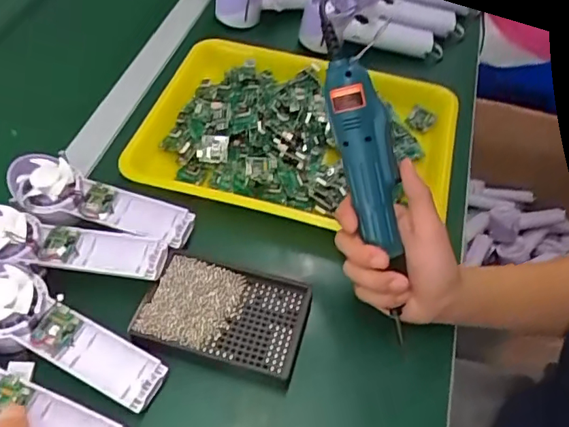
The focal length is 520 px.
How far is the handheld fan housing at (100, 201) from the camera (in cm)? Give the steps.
Endpoints: (7, 175), (194, 224)
True size ≈ 18.8 cm
Apparent size = √((194 - 7)² + (224 - 175)²) = 193 px
Distance from the camera = focal length · true size / apparent size = 520 · 18.8 / 193 = 50.7 cm
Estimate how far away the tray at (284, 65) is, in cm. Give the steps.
Endpoints: (123, 149), (447, 217)
True size ≈ 38.0 cm
Apparent size = √((447 - 123)² + (217 - 149)²) = 331 px
Distance from the camera = focal length · true size / apparent size = 520 · 38.0 / 331 = 59.7 cm
